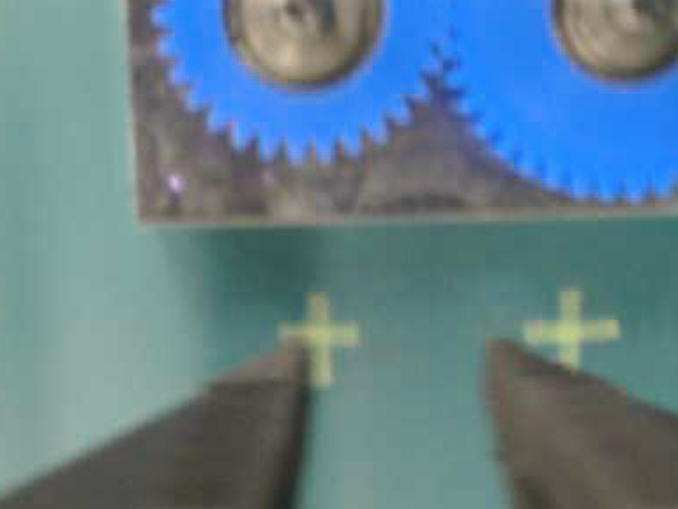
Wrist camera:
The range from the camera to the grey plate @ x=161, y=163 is 12 in.
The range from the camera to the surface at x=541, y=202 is 12 in.
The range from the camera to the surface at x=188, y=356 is 13 in.
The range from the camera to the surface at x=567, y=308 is 13 in.
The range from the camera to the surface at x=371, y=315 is 13 in.
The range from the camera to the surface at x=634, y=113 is 10 in.
